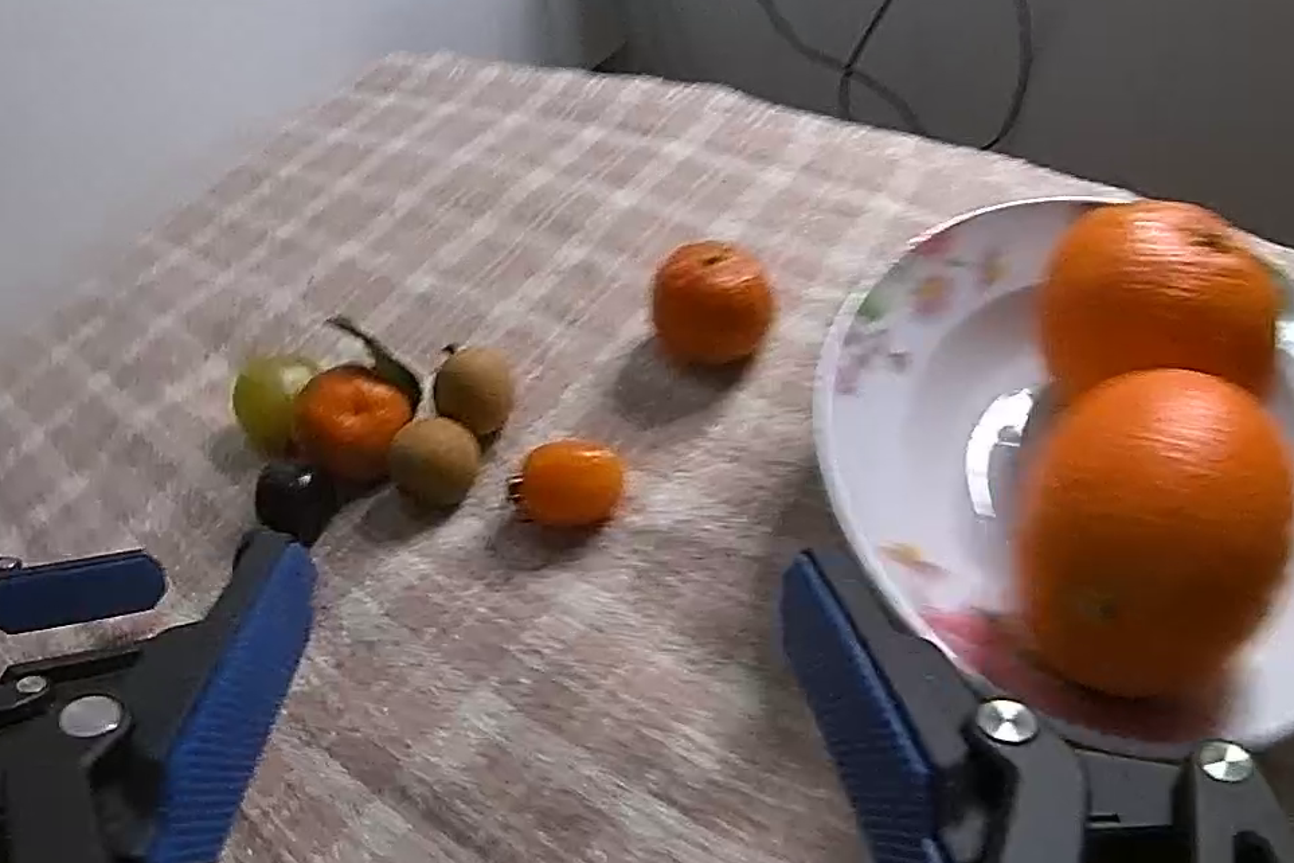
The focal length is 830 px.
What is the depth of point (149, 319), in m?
0.358
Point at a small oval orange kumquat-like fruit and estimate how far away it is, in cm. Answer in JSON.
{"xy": [567, 483], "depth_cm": 21.8}
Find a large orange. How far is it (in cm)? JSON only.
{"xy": [1156, 500], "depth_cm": 11.1}
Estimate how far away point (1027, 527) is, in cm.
13.5
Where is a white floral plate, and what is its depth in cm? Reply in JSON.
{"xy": [933, 373], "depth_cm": 21.3}
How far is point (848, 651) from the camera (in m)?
0.085
